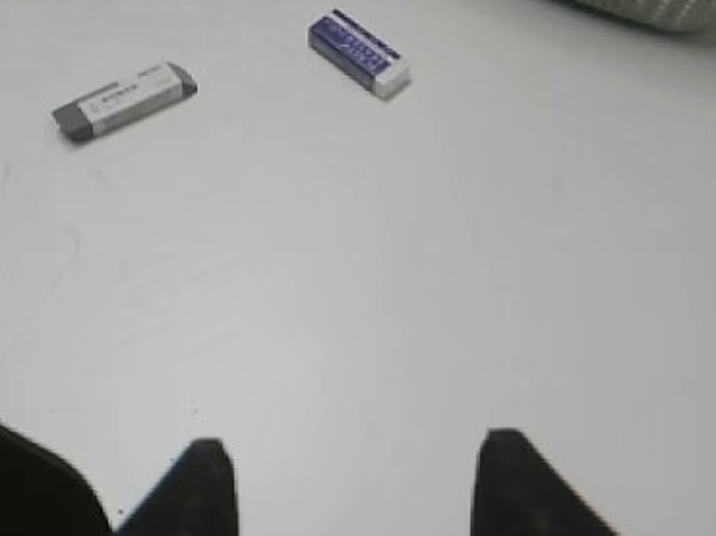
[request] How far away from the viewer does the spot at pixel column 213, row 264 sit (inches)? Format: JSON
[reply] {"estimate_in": 15.3}
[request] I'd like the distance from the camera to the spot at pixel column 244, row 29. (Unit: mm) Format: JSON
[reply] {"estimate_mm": 463}
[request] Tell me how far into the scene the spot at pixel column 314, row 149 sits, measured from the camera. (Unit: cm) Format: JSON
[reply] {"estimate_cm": 42.5}
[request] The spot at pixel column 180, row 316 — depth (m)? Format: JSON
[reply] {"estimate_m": 0.375}
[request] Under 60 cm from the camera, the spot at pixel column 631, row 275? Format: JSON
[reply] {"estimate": true}
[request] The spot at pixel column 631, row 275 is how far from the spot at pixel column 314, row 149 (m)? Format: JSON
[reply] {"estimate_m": 0.148}
